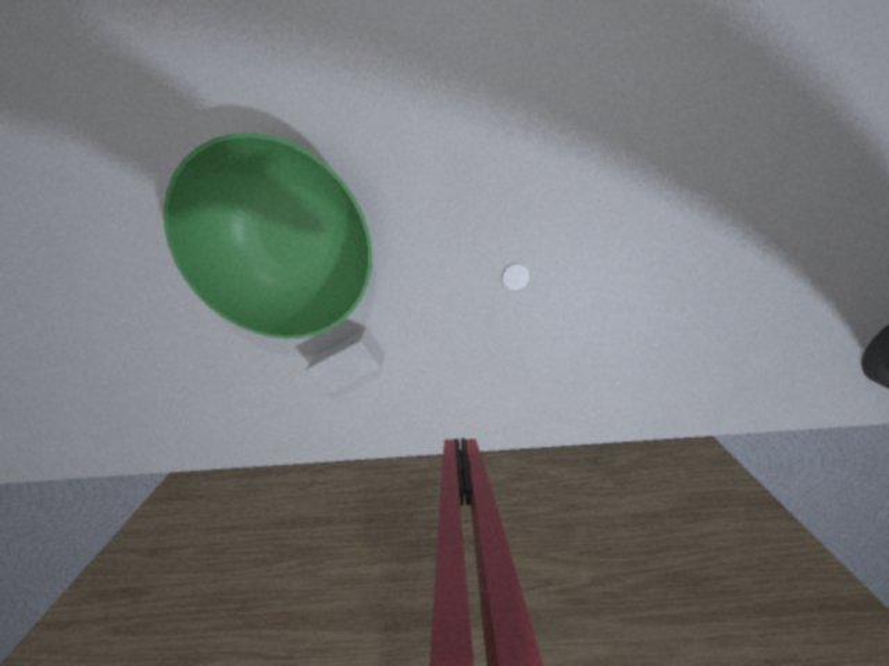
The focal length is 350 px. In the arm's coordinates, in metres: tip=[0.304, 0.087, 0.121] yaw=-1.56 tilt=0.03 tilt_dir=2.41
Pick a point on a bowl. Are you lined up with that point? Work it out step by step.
Bowl: pixel (267, 235)
Spot straight below the gripper: (449, 300)
Offset right in the picture ≈ -0.157 m
Offset up in the picture ≈ 0.064 m
Picture right, in the arm's axes = (cos(yaw), sin(yaw)) = (cos(-1.56), sin(-1.56)) = (0.011, -1.000)
Picture up, in the arm's axes = (-sin(yaw), cos(yaw)) = (1.000, 0.011)
Move = offset right × picture right + offset up × picture up = -0.157 × (0.011, -1.000) + 0.064 × (1.000, 0.011) = (0.062, 0.158) m
Goal = tip + move = (0.304, 0.087) + (0.062, 0.158) = (0.366, 0.245) m
Distance to move = √(0.062² + 0.158²) = 0.170 m
Lined up (within 0.02 m)? 0.170 ≥ 0.02, so no
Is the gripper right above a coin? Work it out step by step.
Coin: pixel (516, 276)
Spot straight below the gripper: (449, 300)
Offset right in the picture ≈ 0.061 m
Offset up in the picture ≈ 0.023 m
Picture right, in the arm's axes = (cos(yaw), sin(yaw)) = (cos(-1.56), sin(-1.56)) = (0.011, -1.000)
Picture up, in the arm's axes = (-sin(yaw), cos(yaw)) = (1.000, 0.011)
Move = offset right × picture right + offset up × picture up = 0.061 × (0.011, -1.000) + 0.023 × (1.000, 0.011) = (0.024, -0.061) m
Goal = tip + move = (0.304, 0.087) + (0.024, -0.061) = (0.328, 0.026) m
Distance to move = √(0.024² + (-0.061)²) = 0.066 m
Lined up (within 0.02 m)? 0.066 ≥ 0.02, so no
